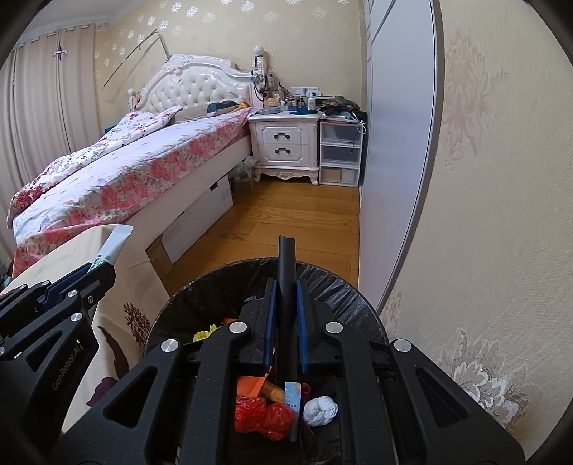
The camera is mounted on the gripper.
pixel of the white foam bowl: White foam bowl not visible
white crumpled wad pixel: column 320, row 411
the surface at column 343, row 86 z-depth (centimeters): 156.7
